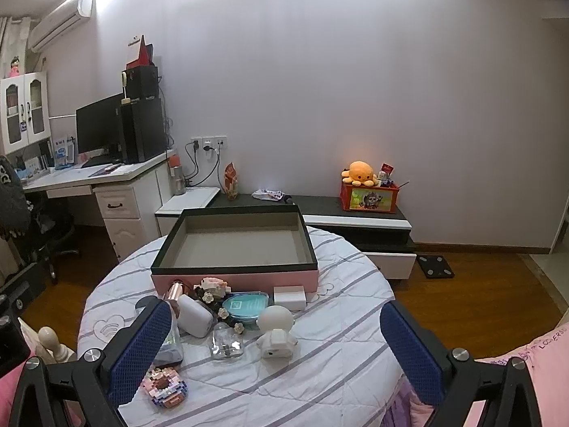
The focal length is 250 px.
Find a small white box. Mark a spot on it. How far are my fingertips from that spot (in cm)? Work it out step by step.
Where the fingertips would meet: pixel (276, 300), depth ≈ 12.9 cm
Small white box: pixel (288, 296), depth ≈ 38.3 cm
Ahead = object depth - fingertip depth = 38.3 - 12.9 = 25.4 cm
Right of the fingertips ≈ 2.2 cm
Down from the fingertips ≈ 6.6 cm
Total distance = √(ahead² + right² + down²) = √(25.4² + 2.2² + 6.6²) = 26.3 cm
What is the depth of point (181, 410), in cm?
22.7
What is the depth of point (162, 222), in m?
1.397
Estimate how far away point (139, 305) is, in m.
0.366
